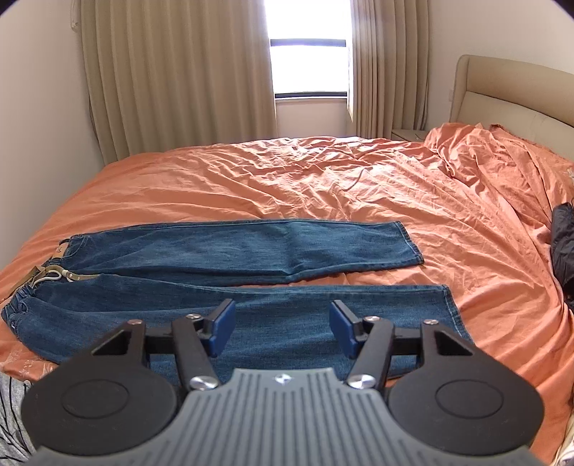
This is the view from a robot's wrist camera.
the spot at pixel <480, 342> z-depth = 33.0 centimetres.
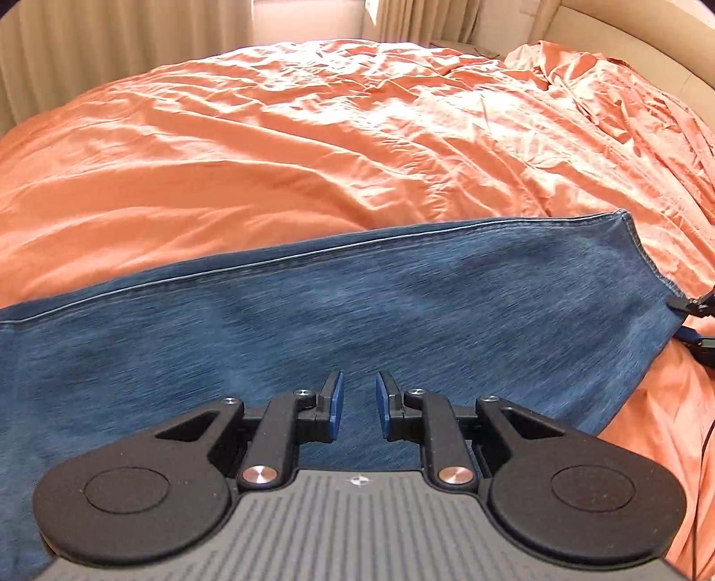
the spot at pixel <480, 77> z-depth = 63.3 centimetres.
